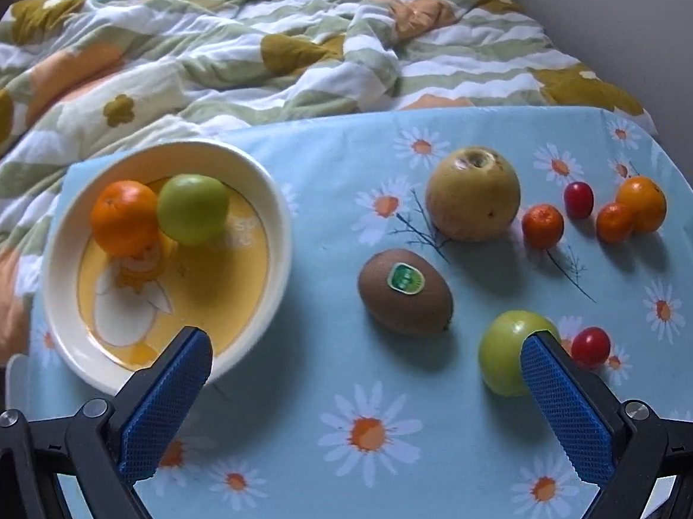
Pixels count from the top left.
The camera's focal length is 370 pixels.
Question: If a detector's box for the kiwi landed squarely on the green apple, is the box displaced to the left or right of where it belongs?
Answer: left

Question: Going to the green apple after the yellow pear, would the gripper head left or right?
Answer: left

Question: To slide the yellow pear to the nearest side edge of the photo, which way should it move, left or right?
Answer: right

